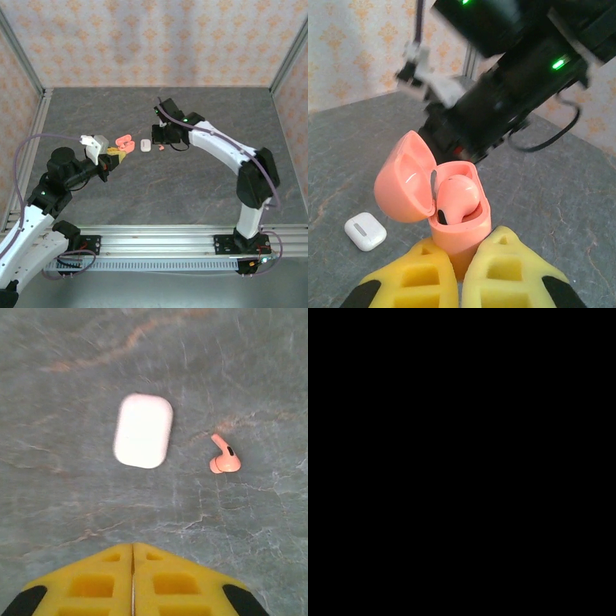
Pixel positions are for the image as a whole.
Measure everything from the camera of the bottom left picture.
How far ahead of the fingertips is the loose coral earbud at column 224, row 455, measured along the gripper's pointing direction (cm)? Answer in JSON. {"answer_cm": 11.5}
Robot, how far are your fingertips from the closed white case at column 143, row 430 (cm)? Answer in JSON. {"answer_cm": 13.5}
Right or left: which way to slide the gripper toward the loose coral earbud at column 224, row 455? Answer in JSON. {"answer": "right"}
